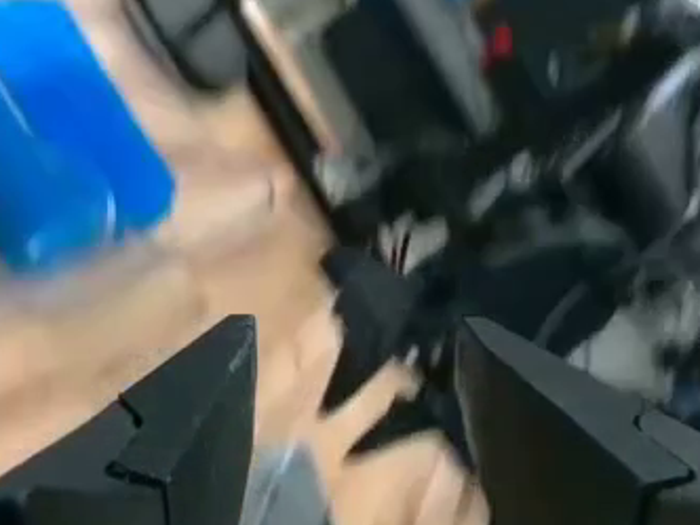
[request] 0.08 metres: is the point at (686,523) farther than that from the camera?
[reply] no
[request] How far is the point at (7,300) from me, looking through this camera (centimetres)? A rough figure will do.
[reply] 37 centimetres or so.
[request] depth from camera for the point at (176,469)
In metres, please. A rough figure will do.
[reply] The depth is 0.06 metres.
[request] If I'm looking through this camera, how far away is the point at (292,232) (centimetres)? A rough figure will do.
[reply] Roughly 69 centimetres from the viewpoint.
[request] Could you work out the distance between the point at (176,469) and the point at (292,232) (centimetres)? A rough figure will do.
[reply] Just about 63 centimetres.
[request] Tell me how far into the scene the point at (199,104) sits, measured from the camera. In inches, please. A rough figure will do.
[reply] Looks like 25 inches.
